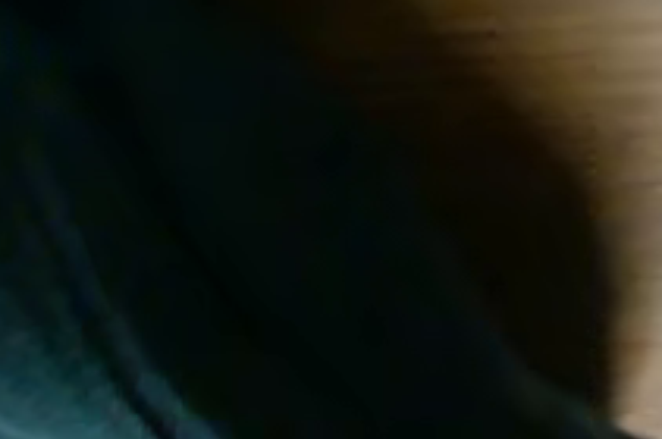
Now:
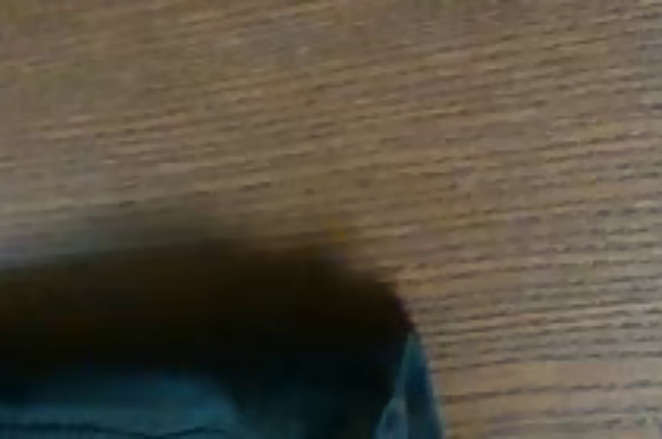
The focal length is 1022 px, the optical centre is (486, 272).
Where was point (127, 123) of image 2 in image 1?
out of view
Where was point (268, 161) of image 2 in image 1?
out of view
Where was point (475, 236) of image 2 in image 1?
out of view
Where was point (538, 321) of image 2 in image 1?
out of view
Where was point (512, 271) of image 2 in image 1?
out of view
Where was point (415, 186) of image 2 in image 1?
out of view
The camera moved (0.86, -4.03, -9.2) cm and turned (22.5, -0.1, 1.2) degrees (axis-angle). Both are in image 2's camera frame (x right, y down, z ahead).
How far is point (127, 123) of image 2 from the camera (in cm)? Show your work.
Match in image 1: out of view, so can't triangulate
Depth by eye ~ 17.7 cm
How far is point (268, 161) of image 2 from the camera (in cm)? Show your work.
Match in image 1: out of view, so can't triangulate
Depth by eye ~ 17.7 cm
